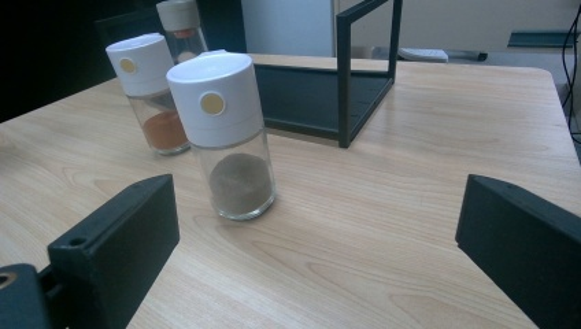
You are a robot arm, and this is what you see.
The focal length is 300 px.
Q1. What's the camera depth reading for the black two-tier rack at (343, 88)?
A1. 33.3cm

Q2. Depth estimate for the surface at (339, 200), please.
A2. 30.8cm

Q3. Camera-to-surface at (437, 210) range?
A3. 28.2cm

Q4. Looking at this photo, what's the depth of the surface at (517, 161)?
A4. 32.7cm

Q5. I'd like the distance from the camera to the surface at (328, 266).
A5. 24.5cm

